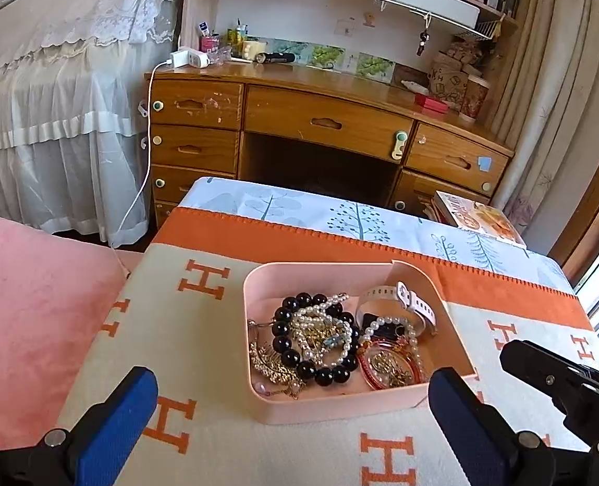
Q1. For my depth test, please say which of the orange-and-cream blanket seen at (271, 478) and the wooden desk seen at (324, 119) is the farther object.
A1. Of the orange-and-cream blanket seen at (271, 478) and the wooden desk seen at (324, 119), the one with the larger depth is the wooden desk.

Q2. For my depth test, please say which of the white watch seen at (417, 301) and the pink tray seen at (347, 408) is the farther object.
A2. Of the white watch seen at (417, 301) and the pink tray seen at (347, 408), the one with the larger depth is the white watch.

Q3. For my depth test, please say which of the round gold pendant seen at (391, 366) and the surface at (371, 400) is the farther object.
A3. Of the round gold pendant seen at (391, 366) and the surface at (371, 400), the one with the larger depth is the round gold pendant seen at (391, 366).

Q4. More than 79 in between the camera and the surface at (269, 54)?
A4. No

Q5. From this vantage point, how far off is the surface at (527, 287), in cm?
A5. The z-distance from the camera to the surface at (527, 287) is 39.1 cm.

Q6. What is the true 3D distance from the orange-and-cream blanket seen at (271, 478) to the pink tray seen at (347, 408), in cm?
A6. The vector from the orange-and-cream blanket seen at (271, 478) to the pink tray seen at (347, 408) has a length of 7.4 cm.

